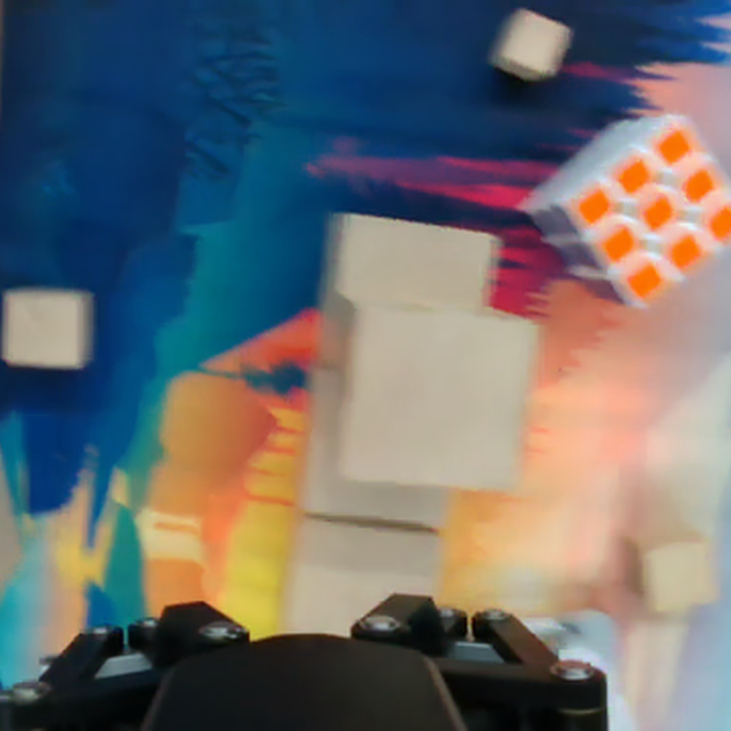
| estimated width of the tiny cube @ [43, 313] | 3.5 cm |
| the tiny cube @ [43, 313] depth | 37.5 cm |
